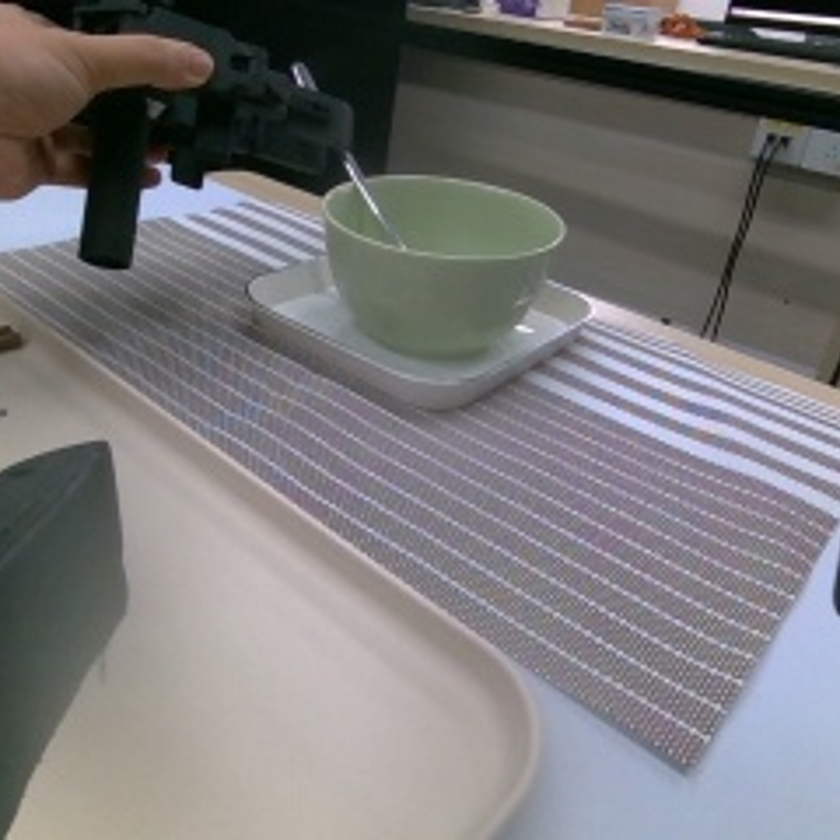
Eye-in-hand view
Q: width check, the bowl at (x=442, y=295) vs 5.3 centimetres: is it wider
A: Yes.
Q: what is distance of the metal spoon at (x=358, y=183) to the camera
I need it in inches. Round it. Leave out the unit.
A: 16
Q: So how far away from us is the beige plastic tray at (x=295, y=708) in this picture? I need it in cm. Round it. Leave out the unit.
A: 20
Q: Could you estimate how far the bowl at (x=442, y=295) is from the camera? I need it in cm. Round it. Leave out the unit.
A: 34
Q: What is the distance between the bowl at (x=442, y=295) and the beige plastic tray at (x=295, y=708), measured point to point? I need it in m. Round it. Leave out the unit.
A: 0.19
